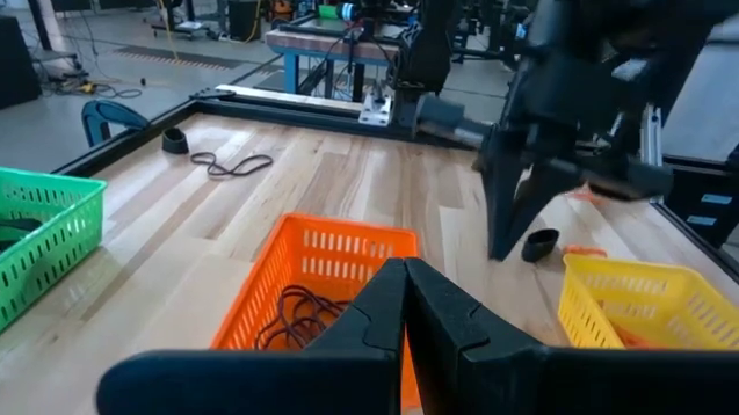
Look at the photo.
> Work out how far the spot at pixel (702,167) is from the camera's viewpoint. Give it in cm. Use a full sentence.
The spot at pixel (702,167) is at a depth of 63 cm.
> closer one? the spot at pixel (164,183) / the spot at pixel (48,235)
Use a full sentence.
The nearer to the camera, of the spot at pixel (164,183) and the spot at pixel (48,235), is the spot at pixel (48,235).
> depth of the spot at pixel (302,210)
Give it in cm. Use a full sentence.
Measured from the camera, the spot at pixel (302,210) is 42 cm away.
